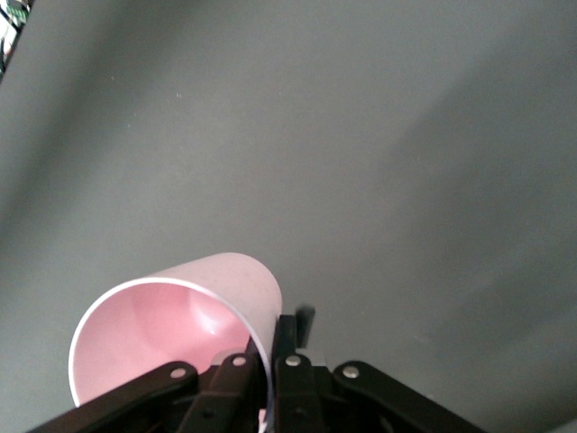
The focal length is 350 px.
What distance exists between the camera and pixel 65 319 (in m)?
0.734

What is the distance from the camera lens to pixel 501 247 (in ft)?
1.839

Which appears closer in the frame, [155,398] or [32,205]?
[155,398]

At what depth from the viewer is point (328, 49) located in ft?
1.614

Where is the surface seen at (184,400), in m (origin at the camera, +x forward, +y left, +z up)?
(0.106, 0.033, -0.056)

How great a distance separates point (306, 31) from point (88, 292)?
633mm

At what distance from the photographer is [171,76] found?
53.0 cm

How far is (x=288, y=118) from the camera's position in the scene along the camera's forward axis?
0.533 m

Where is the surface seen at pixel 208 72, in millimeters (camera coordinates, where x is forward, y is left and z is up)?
(522, 124, 218)

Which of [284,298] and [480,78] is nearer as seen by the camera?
[480,78]

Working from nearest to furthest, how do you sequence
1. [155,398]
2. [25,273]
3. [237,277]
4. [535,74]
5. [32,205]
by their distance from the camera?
[155,398], [237,277], [535,74], [32,205], [25,273]

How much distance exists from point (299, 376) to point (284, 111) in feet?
1.545

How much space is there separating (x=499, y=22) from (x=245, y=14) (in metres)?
0.342

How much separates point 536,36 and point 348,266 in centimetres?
42.3

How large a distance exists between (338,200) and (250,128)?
18.2 cm

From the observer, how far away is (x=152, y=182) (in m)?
0.597

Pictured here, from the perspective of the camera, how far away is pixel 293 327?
148 millimetres

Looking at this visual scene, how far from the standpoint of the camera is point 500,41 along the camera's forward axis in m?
0.463

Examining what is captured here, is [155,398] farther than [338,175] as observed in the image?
No

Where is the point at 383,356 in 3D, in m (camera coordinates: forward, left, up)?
(0.665, -0.177, -0.266)

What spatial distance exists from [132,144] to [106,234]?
0.604 ft

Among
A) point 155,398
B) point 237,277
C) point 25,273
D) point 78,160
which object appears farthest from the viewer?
point 25,273

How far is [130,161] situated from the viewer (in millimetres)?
588
